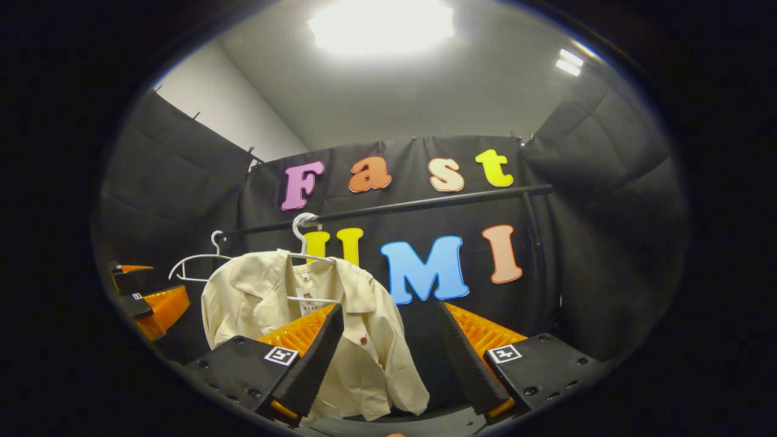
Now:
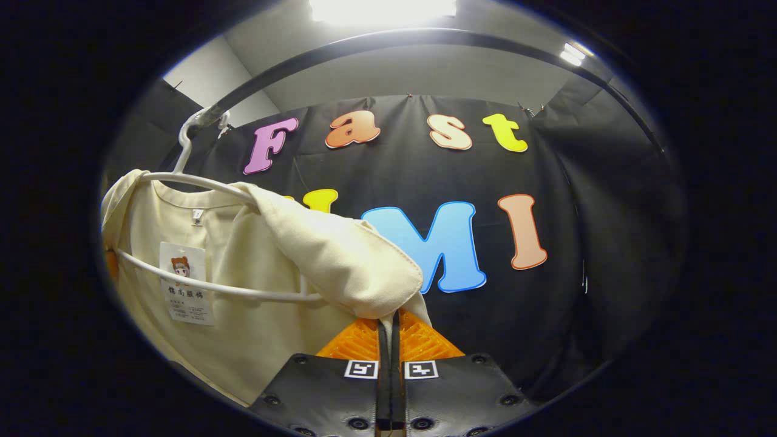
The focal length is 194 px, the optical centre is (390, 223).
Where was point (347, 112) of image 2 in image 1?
[364, 157]
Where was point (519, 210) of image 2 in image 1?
[499, 238]
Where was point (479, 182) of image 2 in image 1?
[468, 218]
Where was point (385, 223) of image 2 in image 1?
[397, 253]
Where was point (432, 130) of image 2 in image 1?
[432, 175]
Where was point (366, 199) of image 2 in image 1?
[383, 235]
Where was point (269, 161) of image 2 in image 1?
[304, 201]
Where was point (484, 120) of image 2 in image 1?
[477, 158]
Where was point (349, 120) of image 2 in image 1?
[366, 166]
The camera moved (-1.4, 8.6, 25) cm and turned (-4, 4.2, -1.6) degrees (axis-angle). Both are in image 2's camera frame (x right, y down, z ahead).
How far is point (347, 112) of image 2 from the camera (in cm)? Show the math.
In image 1: (364, 157)
Lens distortion: too large to triangulate
Estimated depth: about 76.0 cm
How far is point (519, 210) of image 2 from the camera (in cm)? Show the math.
In image 1: (499, 238)
Lens distortion: too large to triangulate
Estimated depth: about 56.8 cm
